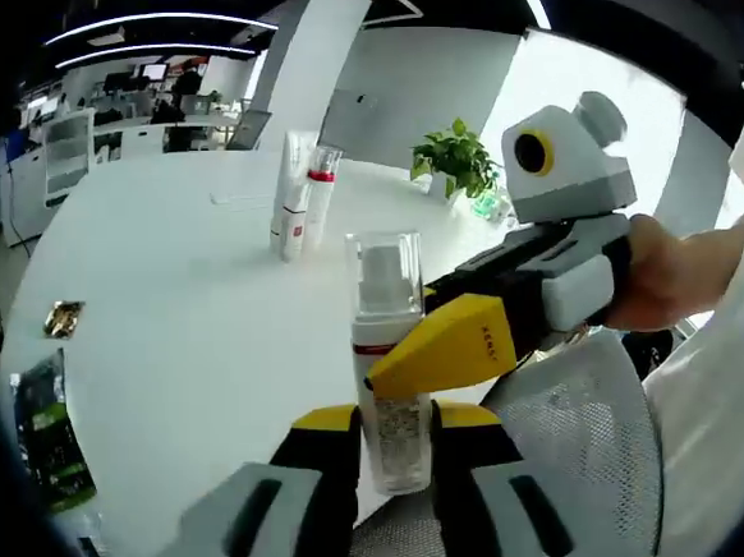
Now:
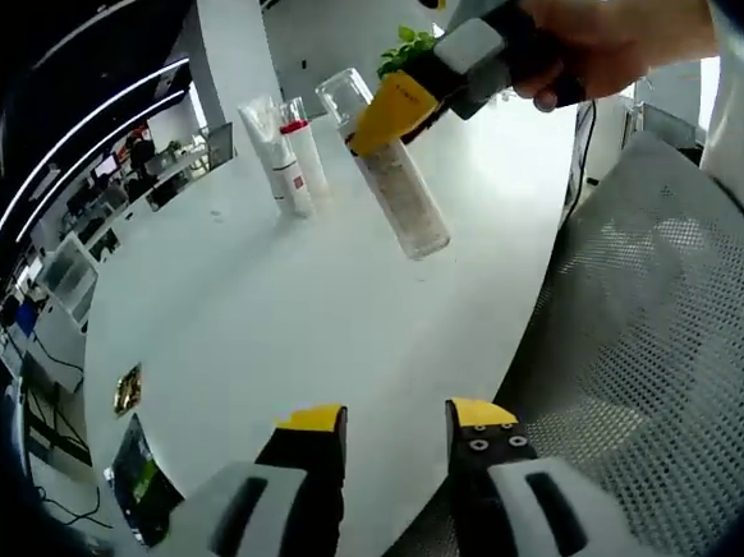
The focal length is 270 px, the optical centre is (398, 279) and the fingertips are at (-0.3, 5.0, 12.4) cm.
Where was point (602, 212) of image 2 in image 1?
[546, 376]
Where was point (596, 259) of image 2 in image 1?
[522, 411]
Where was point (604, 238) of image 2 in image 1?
[537, 398]
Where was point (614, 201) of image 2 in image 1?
[561, 371]
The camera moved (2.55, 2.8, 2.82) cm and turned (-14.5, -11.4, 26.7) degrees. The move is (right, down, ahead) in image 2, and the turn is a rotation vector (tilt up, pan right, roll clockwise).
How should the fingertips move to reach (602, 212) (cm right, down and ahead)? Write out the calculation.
Match in image 1: (546, 376)
Lens distortion: too large to triangulate
Depth by eye ≈ 20.5 cm
Right of the camera ≈ 20.3 cm
Down from the camera ≈ -6.7 cm
Offset = (right, down, depth) - fingertips = (20.3, -6.7, 20.5) - (-0.3, 5.0, 12.4) = (20.6, -11.7, 8.1) cm
Would the fingertips close on that exact spot? no
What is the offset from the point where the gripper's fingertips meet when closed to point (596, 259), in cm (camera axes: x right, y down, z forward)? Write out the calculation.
Match in image 1: (522, 411)
Lens distortion: too large to triangulate
Depth by eye ≈ 18.8 cm
Right of the camera ≈ 17.2 cm
Down from the camera ≈ -1.7 cm
Offset = (right, down, depth) - fingertips = (17.2, -1.7, 18.8) - (-0.3, 5.0, 12.4) = (17.5, -6.7, 6.4) cm
Would the fingertips close on that exact spot? no
